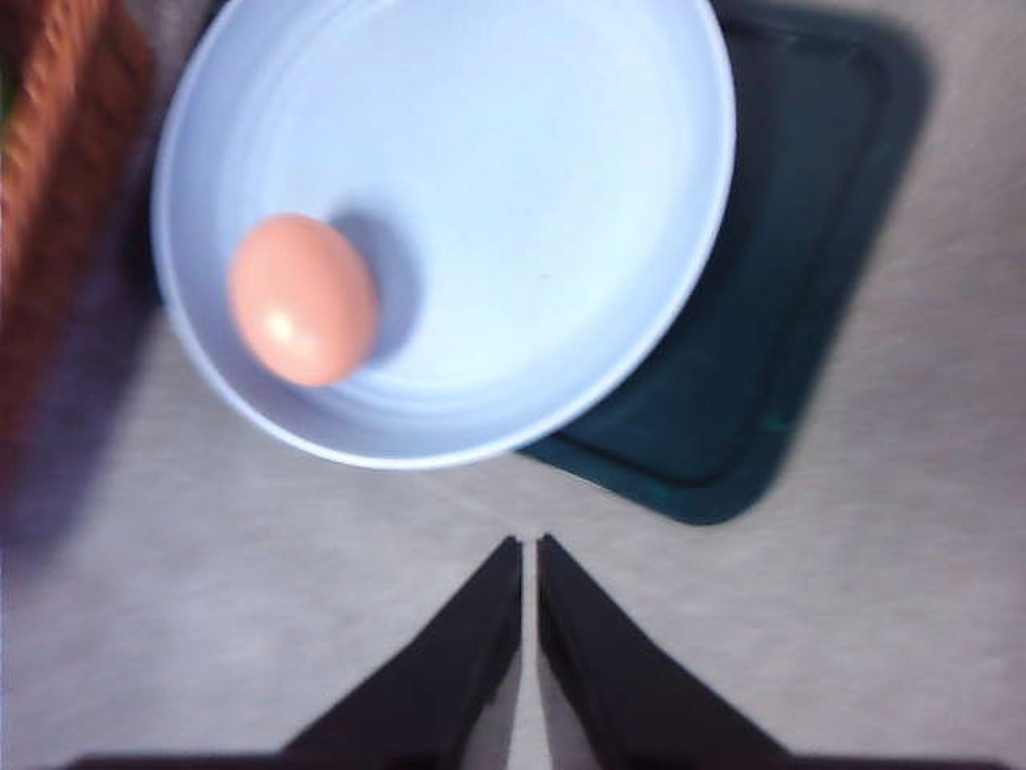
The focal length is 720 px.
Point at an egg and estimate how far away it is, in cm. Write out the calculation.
Location: (302, 299)
Endpoints: (255, 228), (351, 372)
Span in pixels = √((351 − 255)² + (372 − 228)²) = 173 px
Actual span ≈ 5.5 cm
Depth = focal length × actual span ÷ span in pixels = 720 × 5.5 ÷ 173 = 22.9 cm
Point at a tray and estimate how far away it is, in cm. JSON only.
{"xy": [810, 305], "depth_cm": 21.9}
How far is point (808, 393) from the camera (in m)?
0.22
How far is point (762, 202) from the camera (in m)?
0.23
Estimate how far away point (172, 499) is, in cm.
28.0
